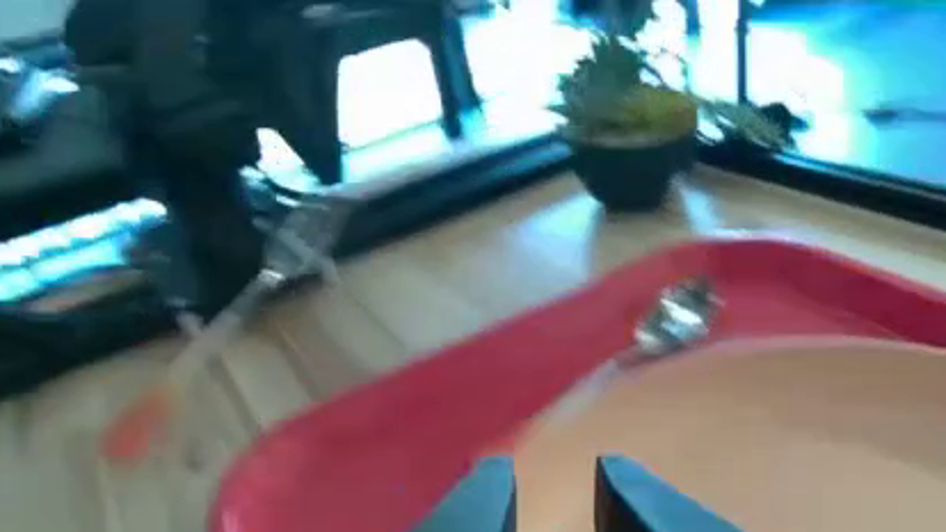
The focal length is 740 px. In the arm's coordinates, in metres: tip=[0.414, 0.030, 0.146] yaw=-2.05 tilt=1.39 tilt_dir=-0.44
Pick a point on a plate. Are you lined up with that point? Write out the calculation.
Plate: at (844, 514)
Going straight down, the gripper lands: below the picture
Gap right in the picture ≈ 0.096 m
Gap up in the picture ≈ 0.129 m
Picture right, in the arm's axes = (cos(yaw), sin(yaw)) = (cos(-2.05), sin(-2.05)) = (-0.461, -0.887)
Picture up, in the arm's axes = (-sin(yaw), cos(yaw)) = (0.887, -0.461)
Move = gap right * picture right + gap up * picture up = 0.096 * (-0.461, -0.887) + 0.129 * (0.887, -0.461) = (0.070, -0.145) m
New position = tip + move = (0.414, 0.030) + (0.070, -0.145) = (0.484, -0.115) m
Distance to move = sqrt(0.070^2 + (-0.145)^2) = 0.161 m
Lined up (within 0.02 m)? 0.161 >= 0.02, so no
